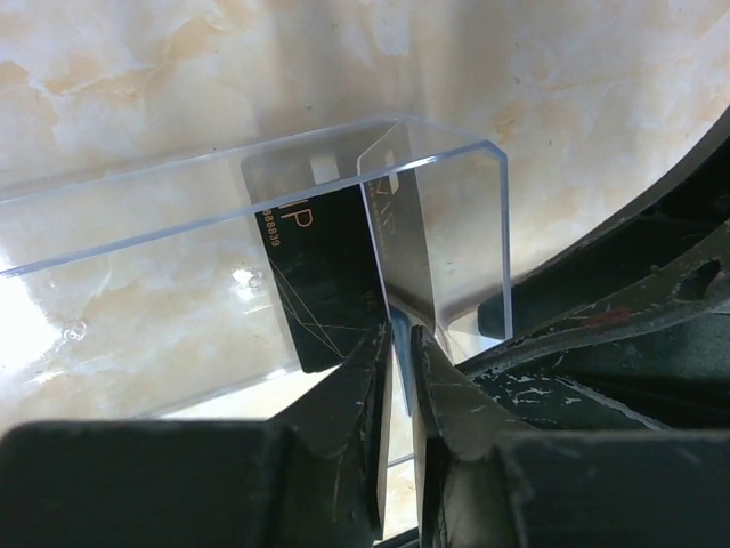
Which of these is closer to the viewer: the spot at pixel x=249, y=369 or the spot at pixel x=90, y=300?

The spot at pixel x=90, y=300

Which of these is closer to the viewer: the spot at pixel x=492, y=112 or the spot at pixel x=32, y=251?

The spot at pixel x=32, y=251

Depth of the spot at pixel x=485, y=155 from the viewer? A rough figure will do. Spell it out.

Nineteen centimetres

